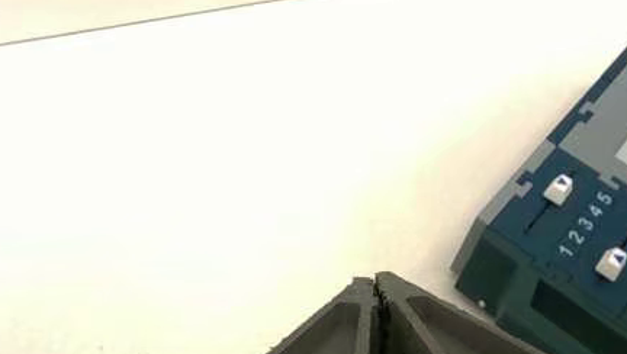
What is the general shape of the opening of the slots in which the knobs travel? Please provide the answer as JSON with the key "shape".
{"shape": "long, narrow and straight"}
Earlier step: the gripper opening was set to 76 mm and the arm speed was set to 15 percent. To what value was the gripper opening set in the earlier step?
76 mm
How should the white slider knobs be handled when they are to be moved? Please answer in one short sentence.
Each knob should be pushed gently along its slot without pressing down hard.
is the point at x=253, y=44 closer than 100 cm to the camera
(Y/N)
Y
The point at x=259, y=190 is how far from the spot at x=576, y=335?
About 26.4 cm
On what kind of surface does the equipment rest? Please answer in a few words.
A plain, pale, brightly lit surface
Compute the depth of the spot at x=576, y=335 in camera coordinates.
About 39.4 cm
